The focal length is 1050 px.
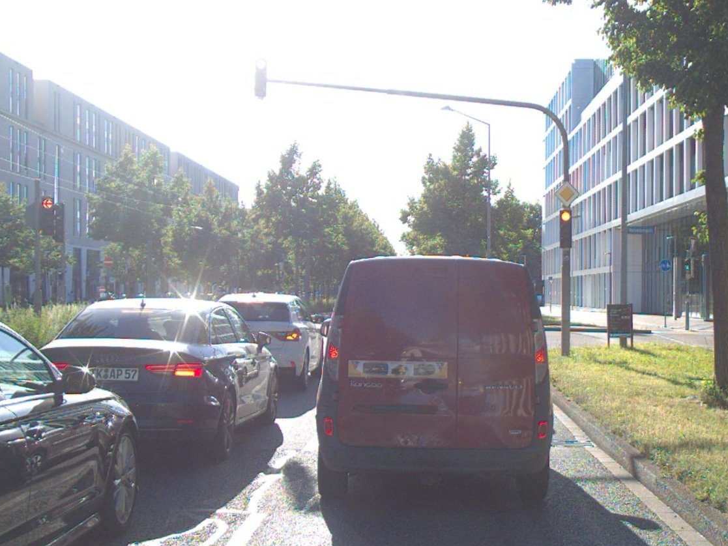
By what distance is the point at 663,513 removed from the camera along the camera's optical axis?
24.5ft

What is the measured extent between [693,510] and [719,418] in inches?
186

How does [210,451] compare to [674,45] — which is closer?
[210,451]

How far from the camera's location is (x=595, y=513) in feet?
24.3

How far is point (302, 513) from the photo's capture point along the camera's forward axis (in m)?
7.37

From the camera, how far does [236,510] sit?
24.6 feet

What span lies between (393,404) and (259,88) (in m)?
17.0

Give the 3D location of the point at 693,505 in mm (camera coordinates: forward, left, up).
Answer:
(7255, -2322, -1573)

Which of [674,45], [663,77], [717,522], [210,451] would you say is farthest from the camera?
[663,77]

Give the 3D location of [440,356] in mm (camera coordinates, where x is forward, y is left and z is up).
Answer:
(7418, -538, -558)

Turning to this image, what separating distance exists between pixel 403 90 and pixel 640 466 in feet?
50.9

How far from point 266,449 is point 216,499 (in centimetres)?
248

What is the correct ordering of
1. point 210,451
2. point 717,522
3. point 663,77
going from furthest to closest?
point 663,77 → point 210,451 → point 717,522

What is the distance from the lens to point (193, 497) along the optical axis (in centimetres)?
797

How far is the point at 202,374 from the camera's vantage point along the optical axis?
9.22 m

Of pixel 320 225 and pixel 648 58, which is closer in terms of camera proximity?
pixel 648 58

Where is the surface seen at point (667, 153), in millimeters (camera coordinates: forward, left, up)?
(64059, -18792, 7096)

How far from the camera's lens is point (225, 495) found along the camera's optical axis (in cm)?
800

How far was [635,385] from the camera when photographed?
15533 millimetres

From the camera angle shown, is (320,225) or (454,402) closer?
(454,402)

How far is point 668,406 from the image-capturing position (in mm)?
12602

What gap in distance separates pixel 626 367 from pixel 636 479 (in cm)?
1042

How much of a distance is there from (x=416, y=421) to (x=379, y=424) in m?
0.26
